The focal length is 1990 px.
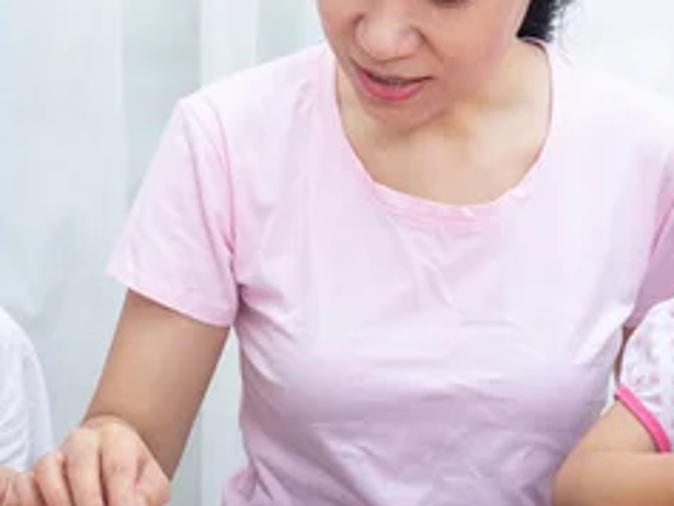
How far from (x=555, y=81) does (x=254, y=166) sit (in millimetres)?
268

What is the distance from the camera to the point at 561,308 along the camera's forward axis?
1.56m

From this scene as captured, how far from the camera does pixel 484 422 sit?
60.4 inches

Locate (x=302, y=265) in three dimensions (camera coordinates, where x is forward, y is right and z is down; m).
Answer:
(1.55, -0.03, 0.01)

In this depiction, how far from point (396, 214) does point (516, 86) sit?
0.54 feet

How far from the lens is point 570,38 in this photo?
208 centimetres

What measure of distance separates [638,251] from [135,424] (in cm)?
43

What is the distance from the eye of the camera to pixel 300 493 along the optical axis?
1.58 meters

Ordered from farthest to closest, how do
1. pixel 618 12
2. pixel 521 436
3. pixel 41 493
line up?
pixel 618 12
pixel 521 436
pixel 41 493

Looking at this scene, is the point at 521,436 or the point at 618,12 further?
the point at 618,12

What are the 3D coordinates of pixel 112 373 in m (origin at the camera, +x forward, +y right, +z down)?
(1.54, -0.17, 0.09)

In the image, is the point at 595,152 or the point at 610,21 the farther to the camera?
the point at 610,21

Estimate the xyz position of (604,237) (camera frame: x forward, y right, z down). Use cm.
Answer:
(158, 21, -1)

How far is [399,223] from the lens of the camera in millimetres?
1542

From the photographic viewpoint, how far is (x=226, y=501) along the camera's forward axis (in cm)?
165

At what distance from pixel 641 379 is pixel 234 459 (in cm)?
75

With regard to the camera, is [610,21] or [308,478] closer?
[308,478]

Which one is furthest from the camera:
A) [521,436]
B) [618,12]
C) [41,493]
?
[618,12]

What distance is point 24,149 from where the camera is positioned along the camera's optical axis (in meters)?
2.09

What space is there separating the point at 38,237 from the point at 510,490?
2.44 feet

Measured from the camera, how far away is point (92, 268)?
211 cm

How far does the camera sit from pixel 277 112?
158cm

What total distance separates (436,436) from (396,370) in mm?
61
